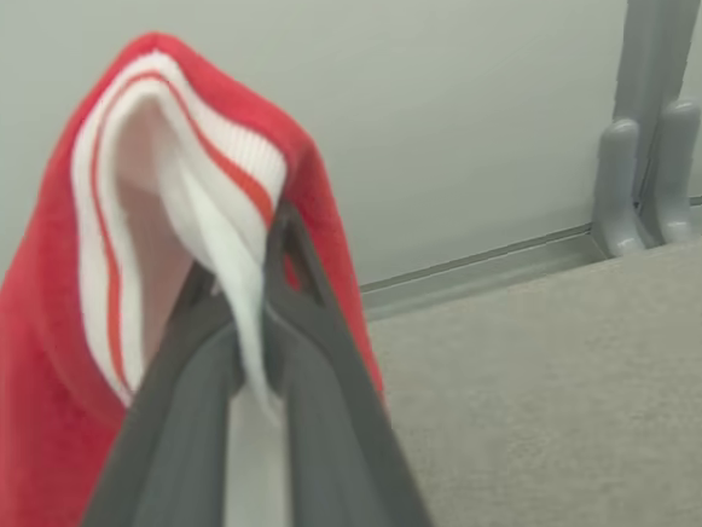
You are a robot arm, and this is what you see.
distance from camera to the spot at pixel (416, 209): 713 millimeters
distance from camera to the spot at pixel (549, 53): 597 millimeters
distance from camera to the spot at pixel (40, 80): 489 millimeters
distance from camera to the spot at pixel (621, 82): 645 millimeters
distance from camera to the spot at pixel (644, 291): 425 millimeters
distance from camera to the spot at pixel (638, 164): 734 millimeters
